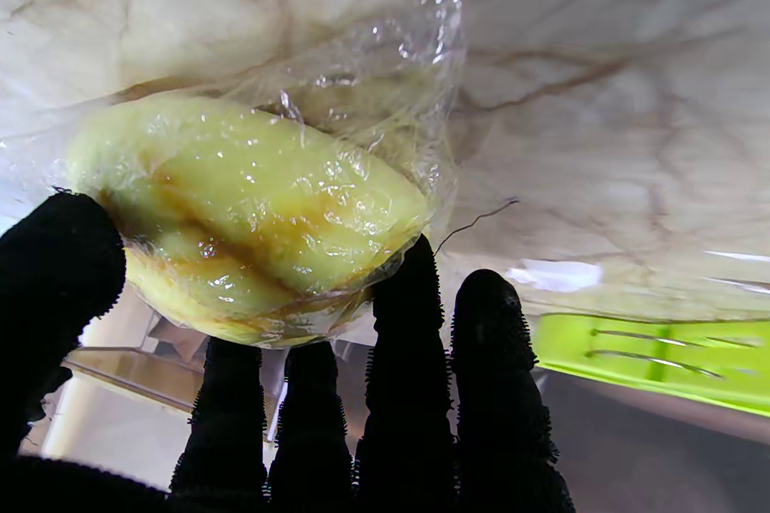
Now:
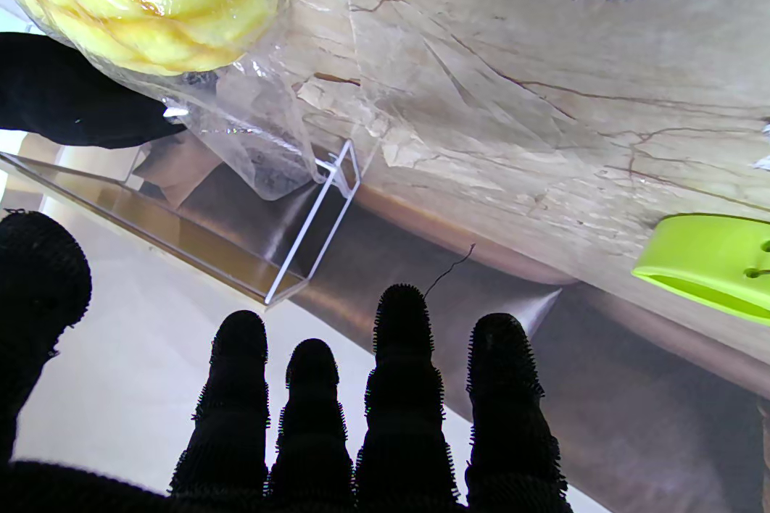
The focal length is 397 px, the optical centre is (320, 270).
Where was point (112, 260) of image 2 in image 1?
[128, 422]
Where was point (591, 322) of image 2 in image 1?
[582, 403]
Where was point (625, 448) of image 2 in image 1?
out of view
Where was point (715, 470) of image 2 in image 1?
out of view
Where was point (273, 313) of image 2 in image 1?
hidden
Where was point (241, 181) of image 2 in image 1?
hidden
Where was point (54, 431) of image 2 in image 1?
out of view
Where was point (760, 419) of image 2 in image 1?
out of view
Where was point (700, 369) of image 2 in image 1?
[699, 432]
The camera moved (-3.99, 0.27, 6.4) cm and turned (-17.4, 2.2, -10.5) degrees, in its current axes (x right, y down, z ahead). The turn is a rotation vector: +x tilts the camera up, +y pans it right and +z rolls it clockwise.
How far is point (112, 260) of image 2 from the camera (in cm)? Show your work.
In image 1: (128, 422)
Lens distortion: small
With the camera's turn undone = (128, 422) rotated by (17.4, -2.2, 10.5) degrees = (107, 260)
Disparity in x = 107 − 112 = -5 px, too small to triangulate
Depth by eye ≈ 84.2 cm
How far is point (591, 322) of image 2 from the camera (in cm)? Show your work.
In image 1: (582, 403)
Lens distortion: small
With the camera's turn undone = (582, 403) rotated by (17.4, -2.2, 10.5) degrees = (529, 316)
Disparity in x = 529 − 591 = -62 px
Pixels from centre = 529 − 320 = 209 px
Depth = (focal length × move right − pixels from centre × move ahead) / disparity = (397 × (-3.99) − 209 × 6.4) / (-62) = (-1584.03 − 1337.6) / (-62) = -2921.63 / (-62) = 47.1 cm
